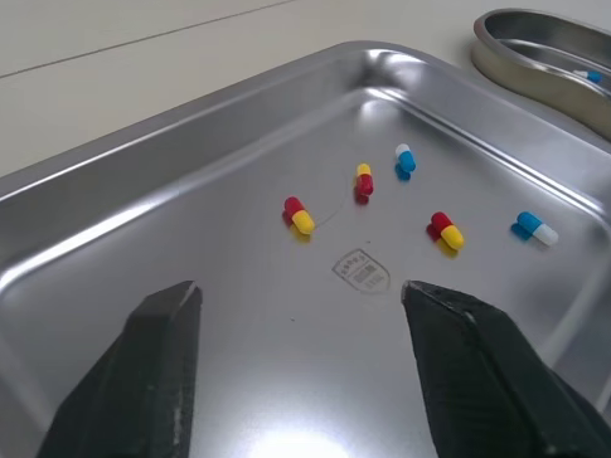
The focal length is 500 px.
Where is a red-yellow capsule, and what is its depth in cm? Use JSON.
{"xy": [294, 209], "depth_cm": 22.2}
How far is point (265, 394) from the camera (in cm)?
16.5
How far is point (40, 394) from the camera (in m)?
0.155
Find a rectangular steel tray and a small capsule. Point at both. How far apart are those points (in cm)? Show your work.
Rectangular steel tray: at (5, 291), depth ≈ 18.0 cm
Small capsule: at (440, 222), depth ≈ 22.8 cm
Difference in the image plane ≈ 17.8 cm
Depth difference = 22.8 - 18.0 = 4.8 cm
Straight-line distance = sqrt(difference in the image plane^2 + depth difference^2) = sqrt(17.8^2 + 4.8^2) = 18.4 cm
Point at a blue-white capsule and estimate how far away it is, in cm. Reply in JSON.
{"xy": [406, 161], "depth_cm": 25.6}
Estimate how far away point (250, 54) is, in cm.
33.3
